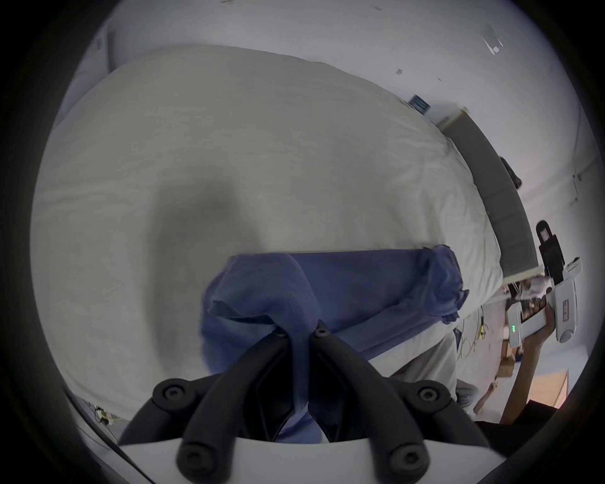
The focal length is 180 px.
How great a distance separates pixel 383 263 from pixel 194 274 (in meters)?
0.284

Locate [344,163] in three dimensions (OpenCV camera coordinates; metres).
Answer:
(0.085, -0.162, 0.336)

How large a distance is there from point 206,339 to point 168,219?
0.158 m

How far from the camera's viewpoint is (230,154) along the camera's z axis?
24.9 cm

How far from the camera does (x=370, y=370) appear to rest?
2.23 inches

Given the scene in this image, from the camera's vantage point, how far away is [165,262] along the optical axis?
176 mm

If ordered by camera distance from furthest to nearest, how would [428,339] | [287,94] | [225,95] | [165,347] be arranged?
[287,94]
[428,339]
[225,95]
[165,347]

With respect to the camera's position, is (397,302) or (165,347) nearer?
(165,347)

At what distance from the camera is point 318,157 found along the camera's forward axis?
313 mm

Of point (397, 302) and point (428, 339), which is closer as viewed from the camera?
point (397, 302)

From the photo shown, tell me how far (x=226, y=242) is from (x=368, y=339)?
24.7 centimetres

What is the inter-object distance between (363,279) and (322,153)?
0.245 m

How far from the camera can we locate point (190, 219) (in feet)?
0.662

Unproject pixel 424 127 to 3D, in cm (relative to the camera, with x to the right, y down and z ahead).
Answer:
(68.3, -65.0, 71.4)

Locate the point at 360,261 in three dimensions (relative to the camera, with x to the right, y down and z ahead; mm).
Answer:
(91, 30, 272)

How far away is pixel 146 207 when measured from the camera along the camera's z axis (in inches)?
7.10

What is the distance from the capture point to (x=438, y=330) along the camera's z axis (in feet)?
1.108

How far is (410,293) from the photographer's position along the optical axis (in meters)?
0.288

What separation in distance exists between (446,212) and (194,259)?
697mm

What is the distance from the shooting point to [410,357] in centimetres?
28.5

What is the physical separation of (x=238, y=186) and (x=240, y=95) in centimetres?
26.7

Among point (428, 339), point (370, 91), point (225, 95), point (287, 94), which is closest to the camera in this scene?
point (225, 95)

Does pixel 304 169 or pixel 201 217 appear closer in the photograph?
pixel 201 217
